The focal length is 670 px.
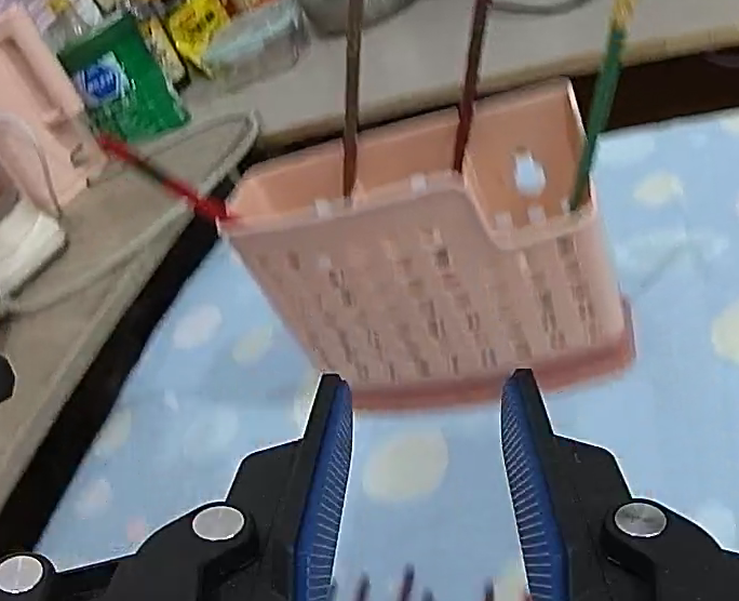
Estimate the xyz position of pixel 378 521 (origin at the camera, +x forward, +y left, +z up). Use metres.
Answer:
(0.347, -0.003, -0.119)

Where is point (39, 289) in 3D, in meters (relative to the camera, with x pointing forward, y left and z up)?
(0.621, 0.335, 0.005)

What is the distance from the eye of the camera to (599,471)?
0.090 meters

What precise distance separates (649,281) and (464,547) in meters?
0.197

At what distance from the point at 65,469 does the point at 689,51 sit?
665mm

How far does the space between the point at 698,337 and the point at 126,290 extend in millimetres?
448

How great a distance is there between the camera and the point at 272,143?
74.6 cm

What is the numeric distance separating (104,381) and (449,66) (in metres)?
0.467

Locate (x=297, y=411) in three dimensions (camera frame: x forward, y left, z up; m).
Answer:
(0.441, 0.048, -0.074)

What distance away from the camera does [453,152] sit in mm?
342

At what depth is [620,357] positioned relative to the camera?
34.7 centimetres

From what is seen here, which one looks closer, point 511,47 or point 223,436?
point 223,436

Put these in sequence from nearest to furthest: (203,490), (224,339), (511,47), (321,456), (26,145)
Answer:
(321,456)
(203,490)
(224,339)
(511,47)
(26,145)

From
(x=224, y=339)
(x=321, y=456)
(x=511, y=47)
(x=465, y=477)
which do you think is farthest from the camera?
(x=511, y=47)

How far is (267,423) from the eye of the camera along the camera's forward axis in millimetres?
445

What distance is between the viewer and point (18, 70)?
691 mm

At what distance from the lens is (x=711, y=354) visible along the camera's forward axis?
327 millimetres

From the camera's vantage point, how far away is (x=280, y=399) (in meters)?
0.456

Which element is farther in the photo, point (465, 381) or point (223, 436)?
point (223, 436)

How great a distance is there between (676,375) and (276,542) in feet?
0.990

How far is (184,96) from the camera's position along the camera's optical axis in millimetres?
1011

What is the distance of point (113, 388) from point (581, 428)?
1.343 ft
